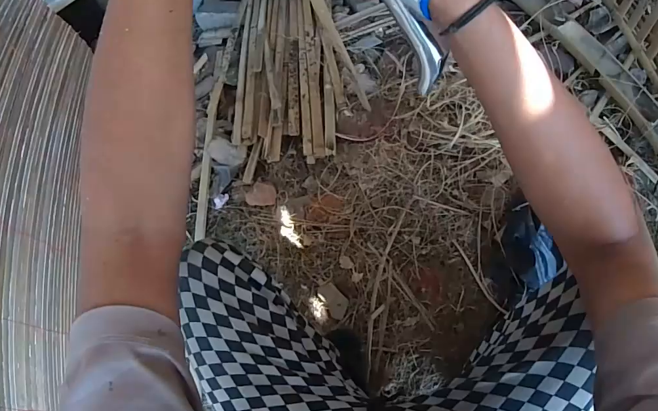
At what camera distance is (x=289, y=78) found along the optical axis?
100.3cm

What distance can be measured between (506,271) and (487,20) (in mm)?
610

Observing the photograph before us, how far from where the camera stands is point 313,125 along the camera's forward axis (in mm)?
935

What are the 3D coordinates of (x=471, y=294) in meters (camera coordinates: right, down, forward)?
(0.284, 0.182, 0.760)

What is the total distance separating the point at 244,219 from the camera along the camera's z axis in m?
0.924

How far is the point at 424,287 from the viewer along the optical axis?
30.96 inches

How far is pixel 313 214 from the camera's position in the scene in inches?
35.19

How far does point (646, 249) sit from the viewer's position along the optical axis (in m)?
0.237

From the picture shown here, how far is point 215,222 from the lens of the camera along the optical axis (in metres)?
0.941

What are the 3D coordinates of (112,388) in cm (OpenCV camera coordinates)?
(-12.3, 10.9, 19.1)

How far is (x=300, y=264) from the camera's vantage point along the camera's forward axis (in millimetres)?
856

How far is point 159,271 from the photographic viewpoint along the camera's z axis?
9.73 inches

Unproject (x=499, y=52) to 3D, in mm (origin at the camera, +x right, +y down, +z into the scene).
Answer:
(118, -103, 245)
